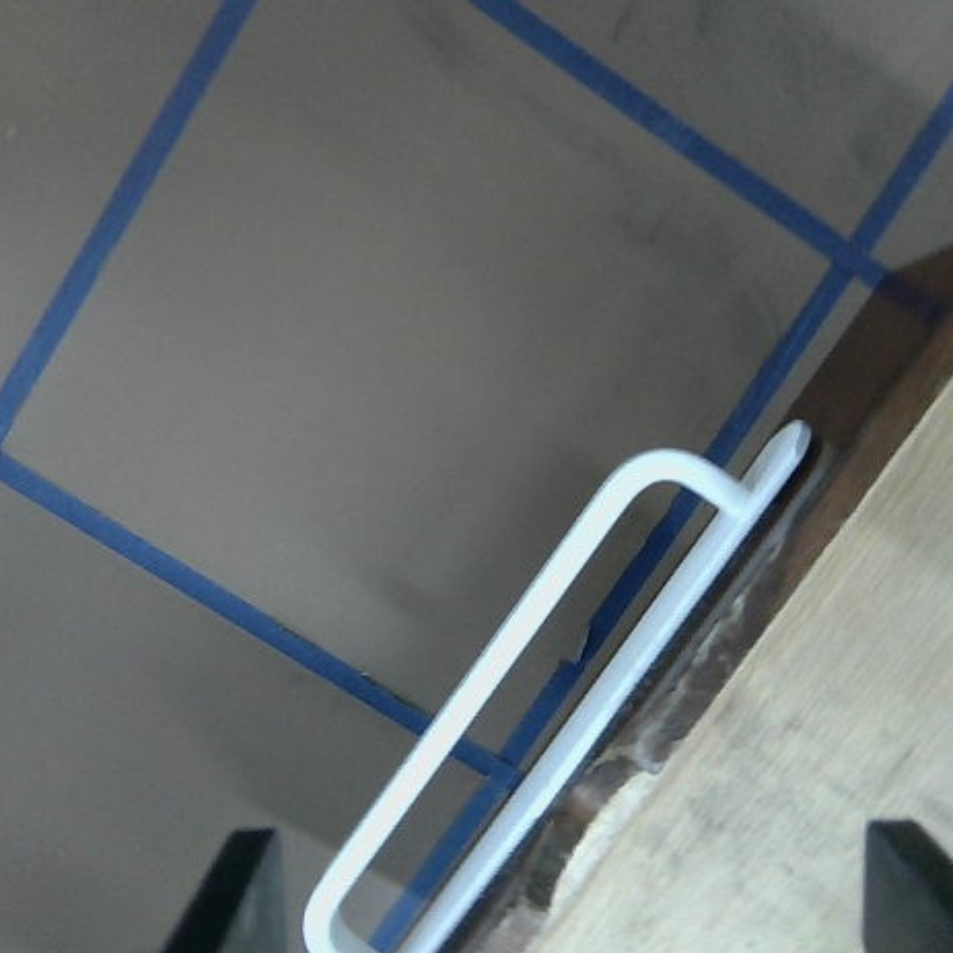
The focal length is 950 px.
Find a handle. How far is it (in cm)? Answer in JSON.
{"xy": [336, 947], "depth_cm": 25.1}
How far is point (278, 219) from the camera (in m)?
0.354
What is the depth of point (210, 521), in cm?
37.2
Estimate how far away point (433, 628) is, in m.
0.383
